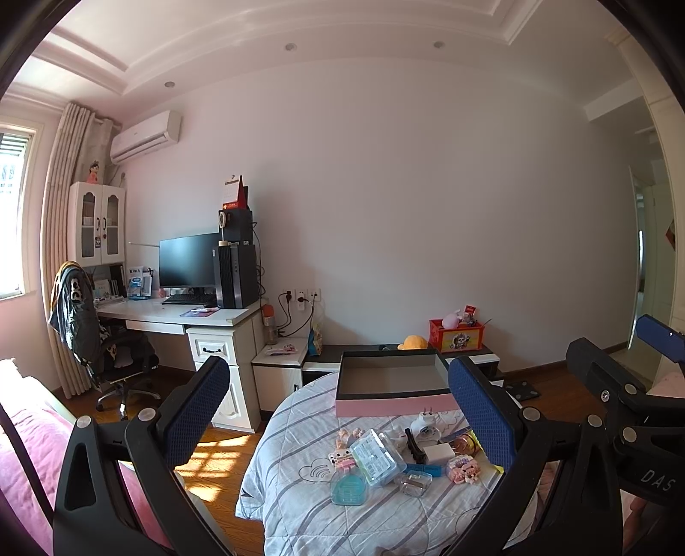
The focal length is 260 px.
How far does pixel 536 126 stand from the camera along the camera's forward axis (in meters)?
1.471

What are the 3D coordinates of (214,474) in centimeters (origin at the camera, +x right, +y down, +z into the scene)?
(-62.1, 98.0, 96.2)

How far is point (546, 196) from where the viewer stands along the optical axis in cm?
154.1

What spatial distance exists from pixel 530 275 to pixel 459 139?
1.149m

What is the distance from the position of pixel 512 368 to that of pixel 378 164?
1881 mm

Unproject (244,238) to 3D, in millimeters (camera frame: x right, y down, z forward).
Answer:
(-563, -266, 1518)

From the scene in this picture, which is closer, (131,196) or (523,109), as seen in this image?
(523,109)

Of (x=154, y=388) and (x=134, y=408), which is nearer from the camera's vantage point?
(x=134, y=408)

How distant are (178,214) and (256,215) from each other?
70.8 cm

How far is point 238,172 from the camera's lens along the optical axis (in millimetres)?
1699

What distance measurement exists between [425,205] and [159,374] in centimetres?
260.5

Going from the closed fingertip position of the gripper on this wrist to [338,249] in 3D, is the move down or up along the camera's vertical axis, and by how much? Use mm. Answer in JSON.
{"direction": "up", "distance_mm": 242}

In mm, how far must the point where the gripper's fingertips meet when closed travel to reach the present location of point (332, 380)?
604

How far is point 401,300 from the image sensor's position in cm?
171.3

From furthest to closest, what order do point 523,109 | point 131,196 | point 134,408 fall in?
1. point 131,196
2. point 523,109
3. point 134,408

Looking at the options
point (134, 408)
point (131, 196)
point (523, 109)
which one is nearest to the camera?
point (134, 408)

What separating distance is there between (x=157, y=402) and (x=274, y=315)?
1180 millimetres

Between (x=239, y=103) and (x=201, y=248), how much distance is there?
1.201m

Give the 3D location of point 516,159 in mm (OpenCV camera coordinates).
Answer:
(1394, -954, 1535)

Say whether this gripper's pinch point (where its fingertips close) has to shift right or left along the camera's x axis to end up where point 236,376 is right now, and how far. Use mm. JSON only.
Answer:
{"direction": "left", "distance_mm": 538}

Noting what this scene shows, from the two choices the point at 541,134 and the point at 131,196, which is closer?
the point at 541,134

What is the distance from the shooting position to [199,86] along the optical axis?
161.9 centimetres

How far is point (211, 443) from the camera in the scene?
1206 millimetres

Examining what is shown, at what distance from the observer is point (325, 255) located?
1715 mm

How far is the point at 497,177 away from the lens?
1569mm

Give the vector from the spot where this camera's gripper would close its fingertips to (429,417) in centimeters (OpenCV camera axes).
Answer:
(17.2, 21.6, 29.1)

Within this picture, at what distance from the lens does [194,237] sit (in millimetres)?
1605
